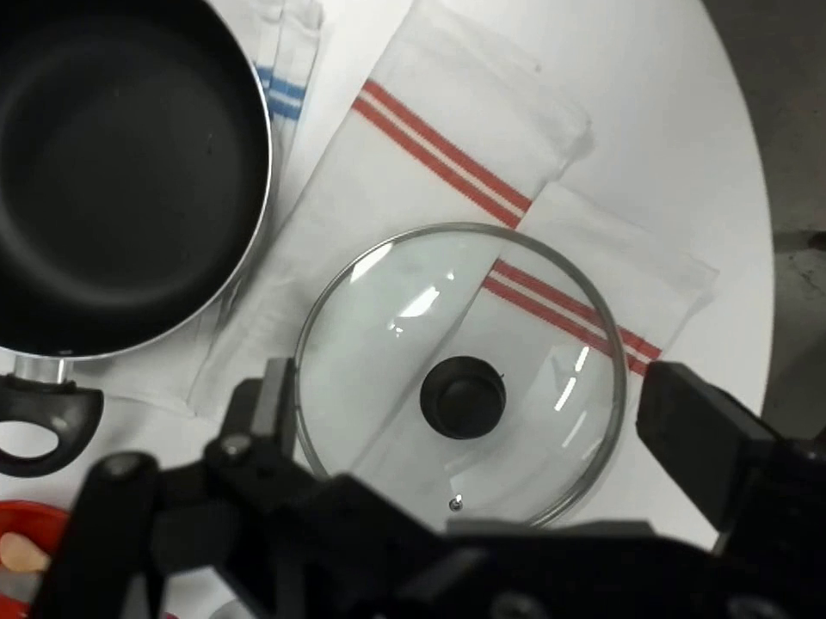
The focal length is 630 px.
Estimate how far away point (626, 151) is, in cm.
46.4
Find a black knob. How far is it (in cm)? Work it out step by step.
Position in the image: (462, 396)
Edges: (421, 400), (505, 395)
Apparent span = √((505 − 421)² + (400 − 395)²) = 84 px
Actual span ≈ 5.9 cm
Depth = focal length × actual span ÷ apparent span = 630 × 5.9 ÷ 84 = 44.2 cm
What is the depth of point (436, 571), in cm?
8.0
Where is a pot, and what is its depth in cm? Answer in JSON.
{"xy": [60, 157], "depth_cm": 46.4}
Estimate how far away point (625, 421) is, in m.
0.486
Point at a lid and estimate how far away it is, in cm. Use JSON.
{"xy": [462, 353], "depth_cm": 48.2}
